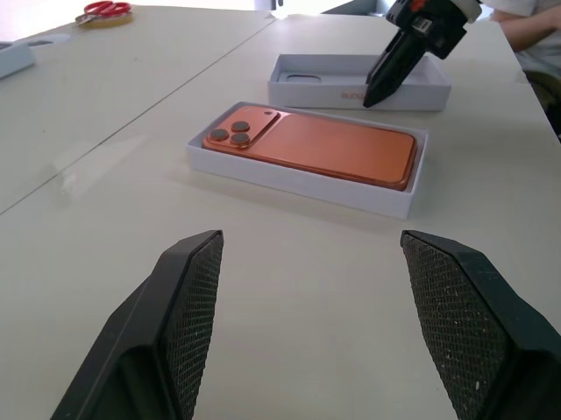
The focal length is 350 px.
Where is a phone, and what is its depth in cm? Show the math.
Position in the image: (266, 130)
Opposite edges: (218, 125), (412, 163)
Size in pixels = √((412 − 218)² + (163 − 125)²) = 198 px
Physical size ≈ 15.9 cm
Distance from the camera = focal length × physical size ÷ size in pixels = 350 × 15.9 ÷ 198 = 28.1 cm
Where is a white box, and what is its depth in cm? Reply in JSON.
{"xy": [366, 197], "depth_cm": 23.7}
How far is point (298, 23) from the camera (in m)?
0.656
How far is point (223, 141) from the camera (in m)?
0.276
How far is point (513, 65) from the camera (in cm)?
45.3
